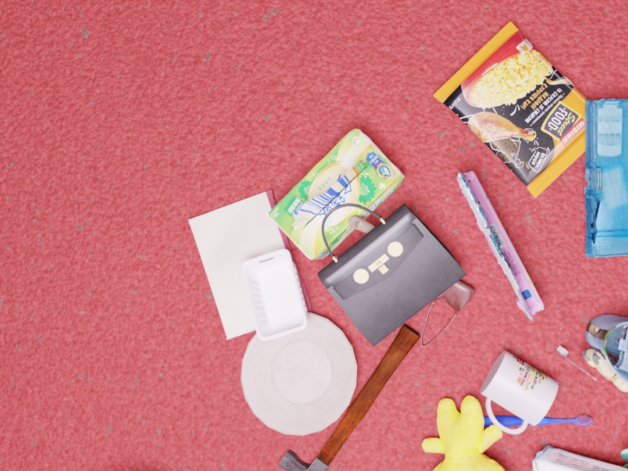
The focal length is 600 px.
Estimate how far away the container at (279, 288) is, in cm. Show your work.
Edge pixels: (264, 254), (284, 335)
True span parallel to the image plane: about 13.0 cm
Span in the image = sqrt((284 - 264)^2 + (335 - 254)^2) = 83 px
Distance from the camera = focal length * true span / span in the image = 600 * 13.0 / 83 = 94.0 cm
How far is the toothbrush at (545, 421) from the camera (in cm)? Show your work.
Edge pixels: (483, 421), (593, 420)
True span parallel to the image plane: about 16.7 cm
Span in the image = sqrt((593 - 483)^2 + (421 - 420)^2) = 110 px
Distance from the camera = focal length * true span / span in the image = 600 * 16.7 / 110 = 91.1 cm
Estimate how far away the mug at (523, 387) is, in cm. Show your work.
Edge pixels: (485, 377), (546, 415)
True span parallel to the image plane: about 10.5 cm
Span in the image = sqrt((546 - 485)^2 + (415 - 377)^2) = 72 px
Distance from the camera = focal length * true span / span in the image = 600 * 10.5 / 72 = 87.5 cm
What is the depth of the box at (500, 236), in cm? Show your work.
Edge pixels: (465, 173), (535, 314)
True span parallel to the image plane: about 22.5 cm
Span in the image = sqrt((535 - 465)^2 + (314 - 173)^2) = 157 px
Distance from the camera = focal length * true span / span in the image = 600 * 22.5 / 157 = 86.0 cm
